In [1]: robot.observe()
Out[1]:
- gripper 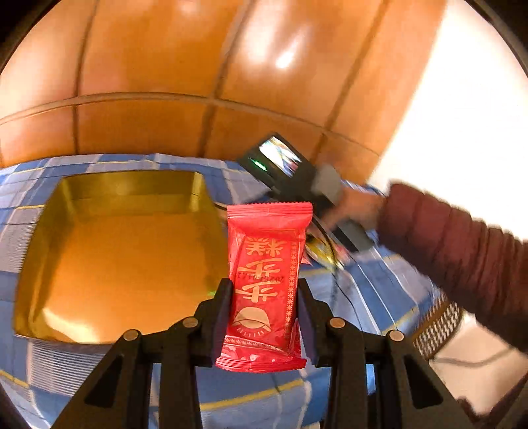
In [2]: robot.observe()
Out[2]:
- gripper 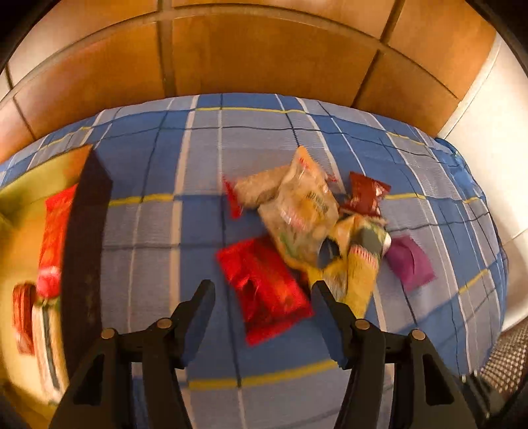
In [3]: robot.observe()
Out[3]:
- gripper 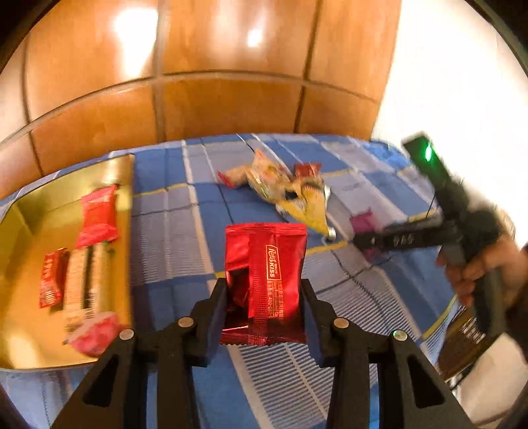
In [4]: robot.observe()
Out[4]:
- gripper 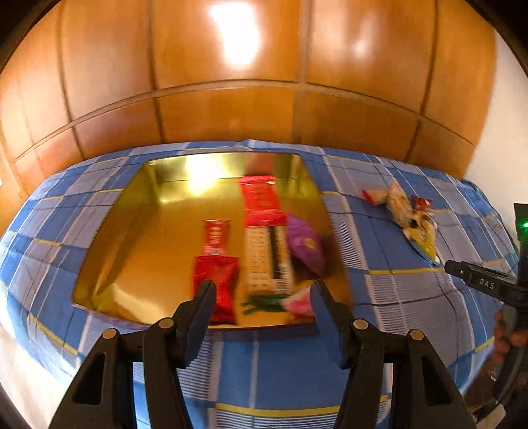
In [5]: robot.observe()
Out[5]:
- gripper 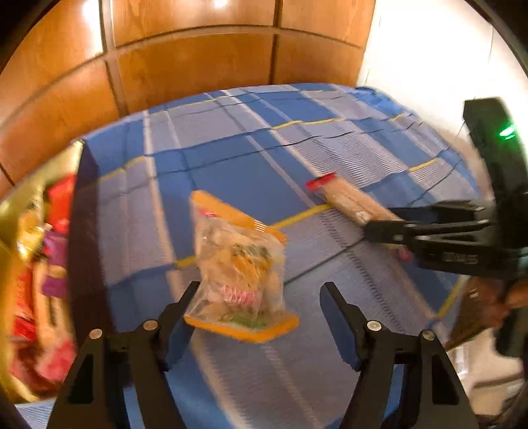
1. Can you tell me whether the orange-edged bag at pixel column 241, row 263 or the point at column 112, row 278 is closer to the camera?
orange-edged bag at pixel column 241, row 263
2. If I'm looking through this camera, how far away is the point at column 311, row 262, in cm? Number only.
15.5
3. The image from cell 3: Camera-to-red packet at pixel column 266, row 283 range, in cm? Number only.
10.3
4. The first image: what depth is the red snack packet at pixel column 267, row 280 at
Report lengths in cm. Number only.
11.1
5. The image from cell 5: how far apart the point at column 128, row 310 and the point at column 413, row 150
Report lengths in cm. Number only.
49.6
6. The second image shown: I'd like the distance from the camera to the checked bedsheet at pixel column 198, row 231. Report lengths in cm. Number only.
16.5
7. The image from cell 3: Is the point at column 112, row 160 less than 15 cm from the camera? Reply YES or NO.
NO
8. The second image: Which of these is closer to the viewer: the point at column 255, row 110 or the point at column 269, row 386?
point at column 269, row 386
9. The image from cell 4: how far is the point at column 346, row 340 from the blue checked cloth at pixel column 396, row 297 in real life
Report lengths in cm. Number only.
19.7
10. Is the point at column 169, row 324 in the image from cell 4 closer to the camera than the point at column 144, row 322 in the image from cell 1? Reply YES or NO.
YES
